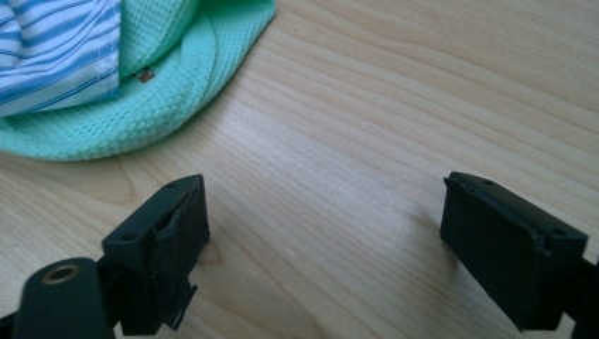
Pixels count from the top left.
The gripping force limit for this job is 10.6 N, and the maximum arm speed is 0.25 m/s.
- hey which is further back, the point at (174, 249) or the striped cloth seen at (57, 58)
- the striped cloth seen at (57, 58)
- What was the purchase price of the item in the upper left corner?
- The photo cannot show that.
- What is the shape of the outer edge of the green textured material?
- Its outer edge is curved and rounded.
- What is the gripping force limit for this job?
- 10.6 N.
- From this vantage point, how far off is the green cloth seen at (161, 99), in inches?
- 4.4 inches
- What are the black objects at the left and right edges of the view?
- Gripper fingers or jaws.
